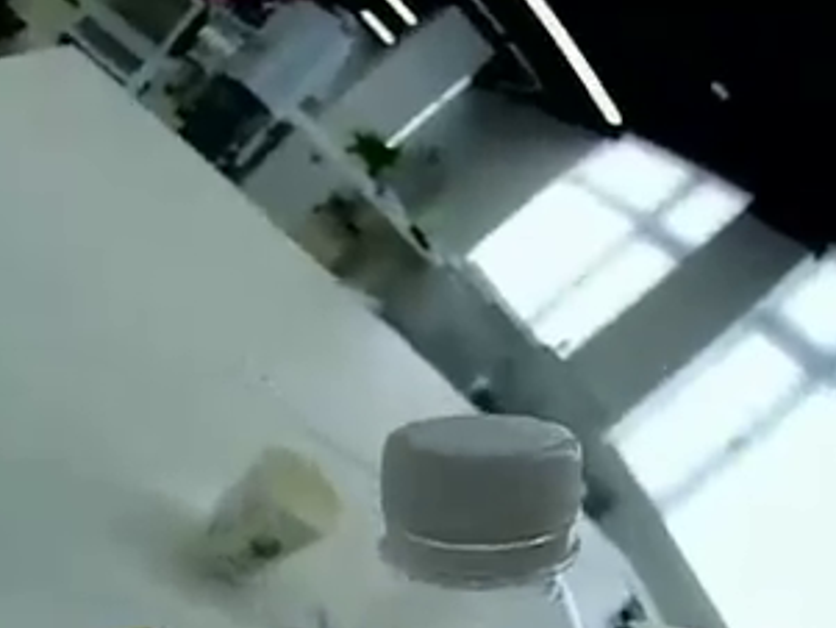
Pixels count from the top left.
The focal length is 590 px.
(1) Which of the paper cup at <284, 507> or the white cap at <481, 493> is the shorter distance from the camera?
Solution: the white cap
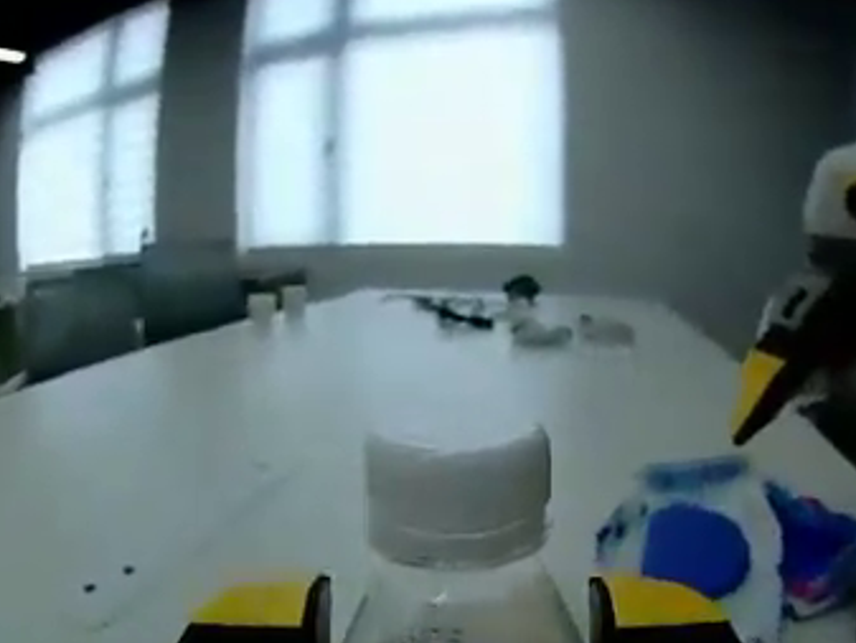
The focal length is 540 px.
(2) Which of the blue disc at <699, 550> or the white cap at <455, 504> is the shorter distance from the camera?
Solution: the white cap
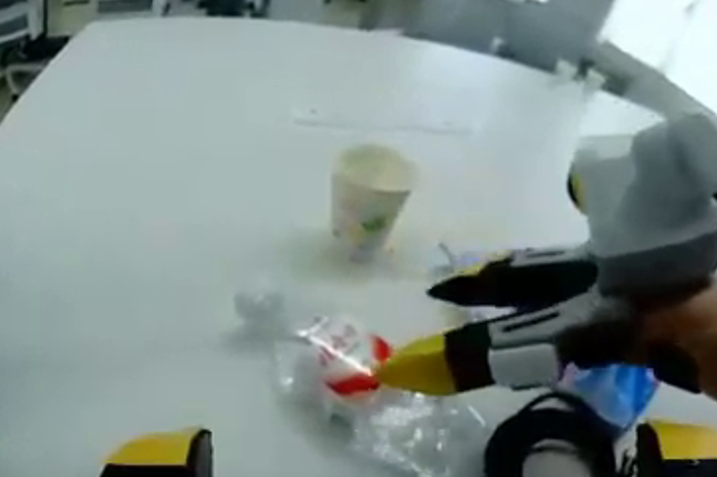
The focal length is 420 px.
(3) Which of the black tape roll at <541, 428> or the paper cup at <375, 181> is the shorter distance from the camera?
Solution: the black tape roll
